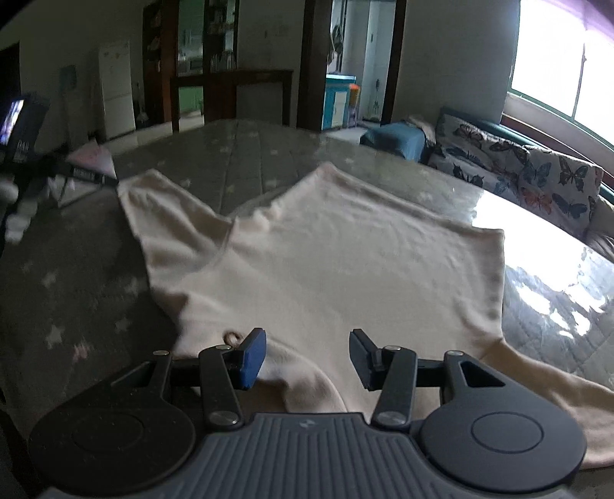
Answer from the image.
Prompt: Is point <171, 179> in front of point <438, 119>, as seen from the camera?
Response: Yes.

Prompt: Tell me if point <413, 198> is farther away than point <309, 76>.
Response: No.

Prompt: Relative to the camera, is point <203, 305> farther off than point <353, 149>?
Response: No.

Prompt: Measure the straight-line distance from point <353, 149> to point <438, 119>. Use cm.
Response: ~141.3 centimetres.

